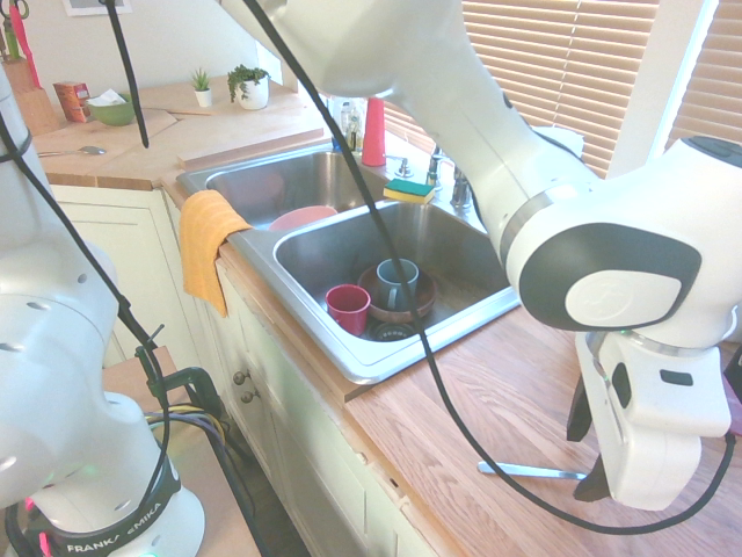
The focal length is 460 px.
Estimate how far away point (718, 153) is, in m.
0.274
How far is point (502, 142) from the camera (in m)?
0.358
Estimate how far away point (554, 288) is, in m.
0.288
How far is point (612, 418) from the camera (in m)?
0.379
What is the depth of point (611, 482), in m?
0.360
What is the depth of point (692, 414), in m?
0.311
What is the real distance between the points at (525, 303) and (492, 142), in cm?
13.2
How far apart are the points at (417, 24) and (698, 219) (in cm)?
20.4
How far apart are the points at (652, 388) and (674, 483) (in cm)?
7.2
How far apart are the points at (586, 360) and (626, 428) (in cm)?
13.8
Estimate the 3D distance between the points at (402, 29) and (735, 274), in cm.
25.6
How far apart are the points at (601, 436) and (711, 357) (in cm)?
11.0
